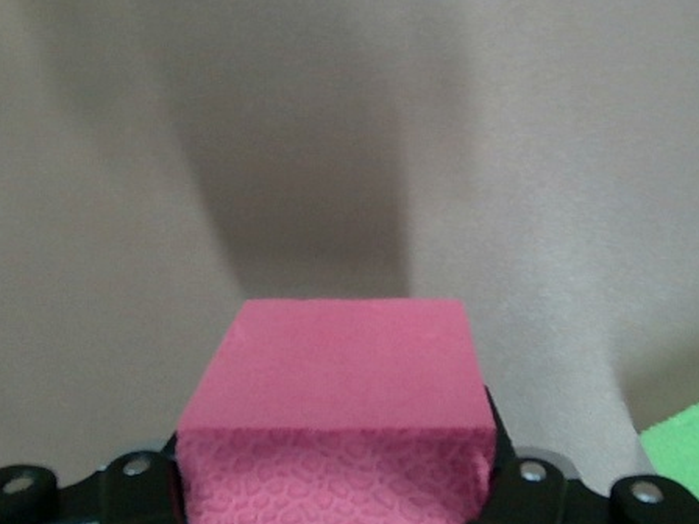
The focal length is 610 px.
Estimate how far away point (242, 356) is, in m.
0.136
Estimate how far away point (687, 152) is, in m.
0.208
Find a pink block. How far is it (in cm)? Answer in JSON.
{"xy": [337, 446], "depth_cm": 10.9}
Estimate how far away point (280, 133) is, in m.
0.215
